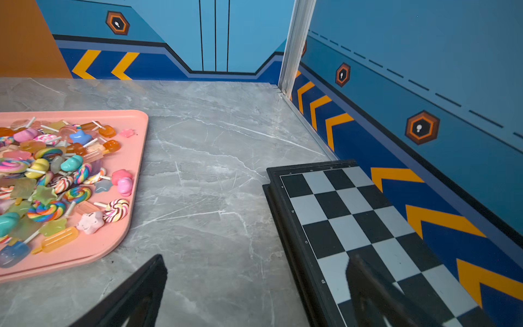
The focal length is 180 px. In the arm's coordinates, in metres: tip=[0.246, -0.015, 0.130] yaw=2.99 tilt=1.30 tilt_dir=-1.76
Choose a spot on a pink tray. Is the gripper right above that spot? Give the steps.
Pink tray: pixel (91, 247)
Spot straight below the gripper: (240, 316)
Gap right in the image: about -0.164 m
Gap up in the image: about 0.049 m
Image right, in the arm's axes = (cos(yaw), sin(yaw)) = (cos(2.99), sin(2.99)) = (-0.989, 0.151)
Image up, in the arm's axes = (-sin(yaw), cos(yaw)) = (-0.151, -0.989)
Move = gap right * image right + gap up * image up = -0.164 * (-0.989, 0.151) + 0.049 * (-0.151, -0.989) = (0.155, -0.073) m
New position = tip + move = (0.246, -0.015) + (0.155, -0.073) = (0.401, -0.088) m
Distance to move = sqrt(0.155^2 + (-0.073)^2) = 0.171 m
Lined up (within 0.02 m)? 0.171 >= 0.02, so no
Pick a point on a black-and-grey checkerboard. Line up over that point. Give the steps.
Black-and-grey checkerboard: pixel (349, 221)
Spot straight below the gripper: (240, 316)
Gap right in the image: about 0.124 m
Gap up in the image: about 0.082 m
Image right, in the arm's axes = (cos(yaw), sin(yaw)) = (cos(2.99), sin(2.99)) = (-0.989, 0.151)
Image up, in the arm's axes = (-sin(yaw), cos(yaw)) = (-0.151, -0.989)
Move = gap right * image right + gap up * image up = 0.124 * (-0.989, 0.151) + 0.082 * (-0.151, -0.989) = (-0.135, -0.062) m
New position = tip + move = (0.246, -0.015) + (-0.135, -0.062) = (0.111, -0.077) m
Distance to move = sqrt((-0.135)^2 + (-0.062)^2) = 0.149 m
Lined up already (within 0.02 m)? 0.149 >= 0.02, so no
